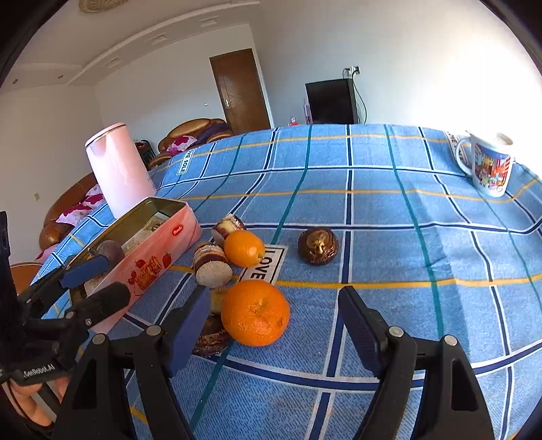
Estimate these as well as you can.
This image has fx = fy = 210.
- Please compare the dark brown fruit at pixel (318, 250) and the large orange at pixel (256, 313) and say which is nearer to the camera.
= large orange
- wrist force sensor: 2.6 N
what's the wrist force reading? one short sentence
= The wrist force sensor reads 2.6 N.
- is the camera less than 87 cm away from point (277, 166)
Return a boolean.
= true
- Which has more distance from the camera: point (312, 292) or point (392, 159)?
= point (392, 159)
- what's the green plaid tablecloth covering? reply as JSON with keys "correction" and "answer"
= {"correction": "the plaid tablecloth is mainly blue, not green", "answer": "a table"}
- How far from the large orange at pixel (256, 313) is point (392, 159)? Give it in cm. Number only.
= 33.6
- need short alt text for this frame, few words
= Oranges and brown round items on a table
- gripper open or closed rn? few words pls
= Open
